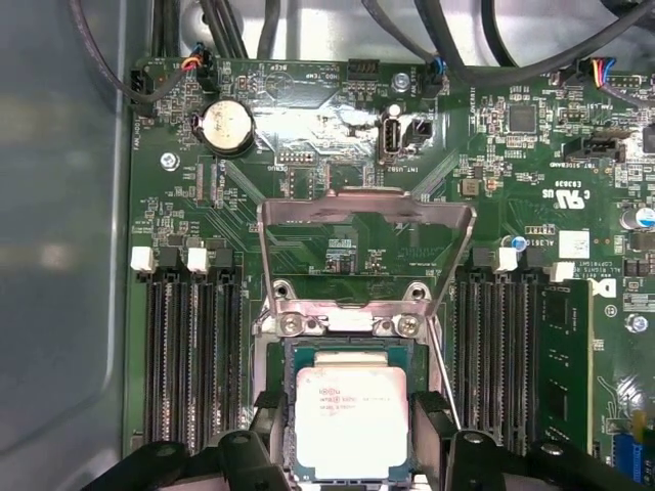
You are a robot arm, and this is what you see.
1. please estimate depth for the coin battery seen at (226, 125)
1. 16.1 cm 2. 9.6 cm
1
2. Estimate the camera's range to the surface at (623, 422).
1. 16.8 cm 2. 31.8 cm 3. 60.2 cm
1
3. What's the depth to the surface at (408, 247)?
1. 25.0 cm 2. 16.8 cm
2
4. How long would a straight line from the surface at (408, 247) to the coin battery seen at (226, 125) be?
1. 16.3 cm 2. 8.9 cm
2
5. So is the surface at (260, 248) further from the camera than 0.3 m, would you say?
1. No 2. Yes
1
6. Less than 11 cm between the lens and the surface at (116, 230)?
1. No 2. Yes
1
